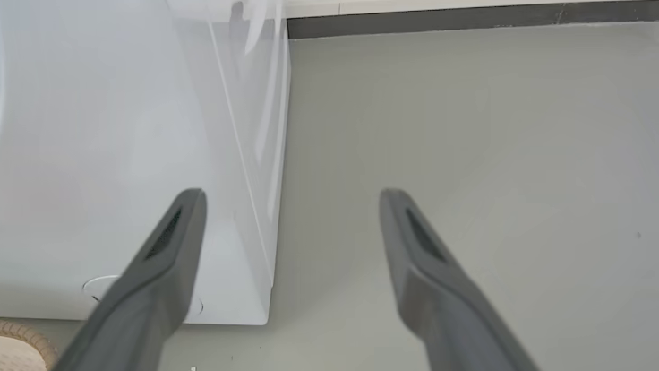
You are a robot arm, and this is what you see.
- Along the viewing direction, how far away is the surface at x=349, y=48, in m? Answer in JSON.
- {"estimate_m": 0.840}
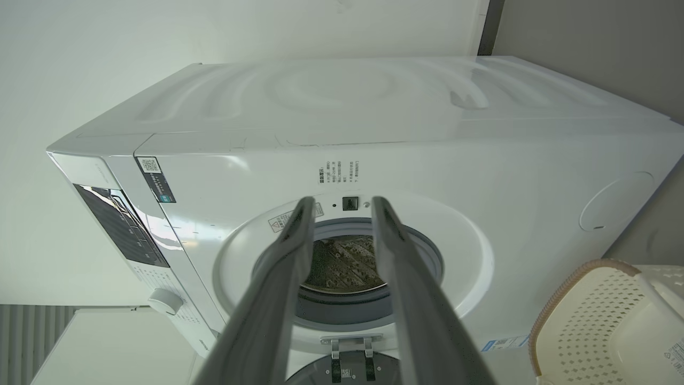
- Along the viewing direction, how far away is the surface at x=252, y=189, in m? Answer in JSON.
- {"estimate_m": 0.321}
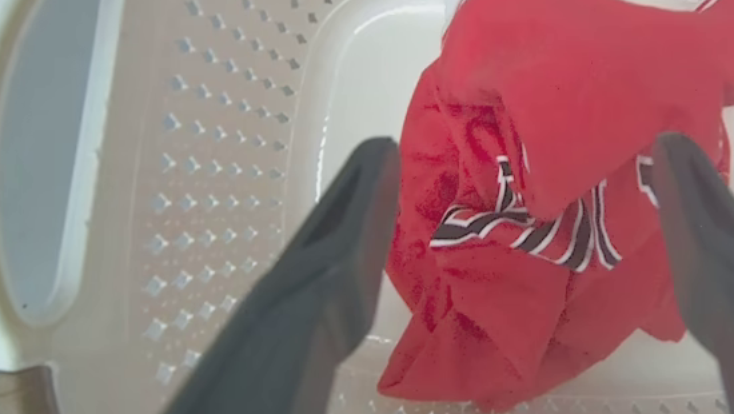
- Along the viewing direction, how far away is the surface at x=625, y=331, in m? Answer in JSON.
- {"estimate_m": 0.268}
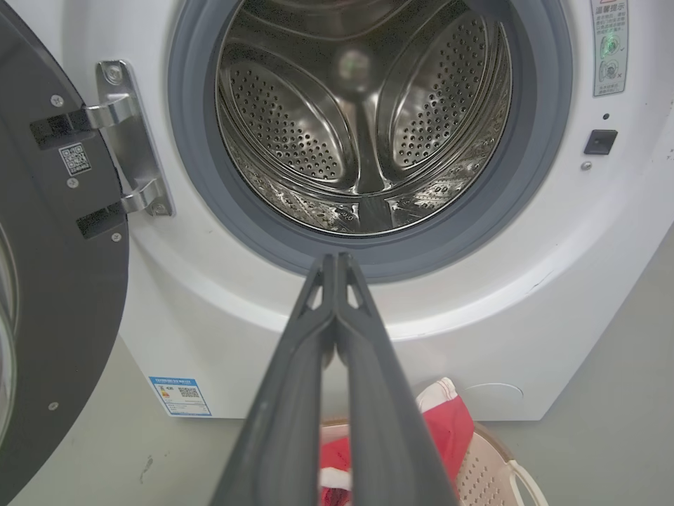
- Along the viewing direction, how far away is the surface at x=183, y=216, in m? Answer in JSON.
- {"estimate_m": 0.360}
